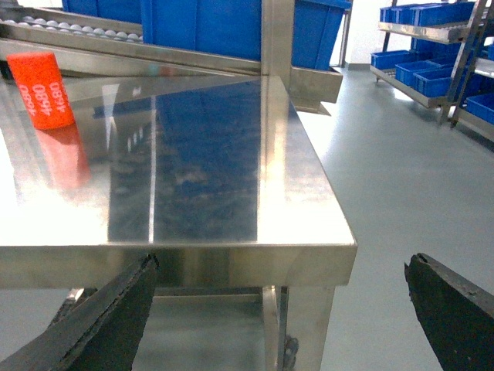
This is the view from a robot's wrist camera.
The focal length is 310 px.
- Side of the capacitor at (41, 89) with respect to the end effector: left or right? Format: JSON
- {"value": "left"}
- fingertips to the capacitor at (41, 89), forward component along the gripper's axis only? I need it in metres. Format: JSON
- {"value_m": 0.288}
